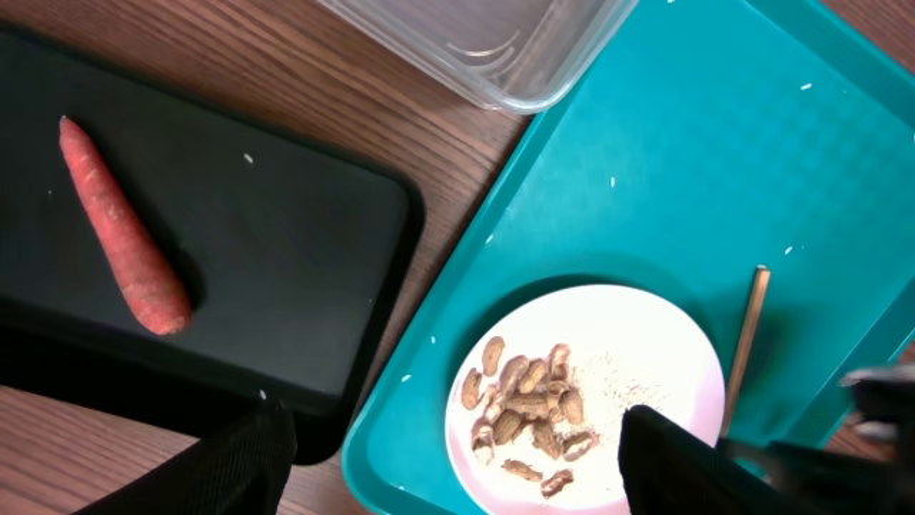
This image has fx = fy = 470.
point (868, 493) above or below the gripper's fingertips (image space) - Below
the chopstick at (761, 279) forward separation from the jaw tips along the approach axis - 0.199m
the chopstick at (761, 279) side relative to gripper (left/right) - Right
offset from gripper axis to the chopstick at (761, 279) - 0.202m to the right; 0.075m down
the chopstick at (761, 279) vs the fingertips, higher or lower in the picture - Higher
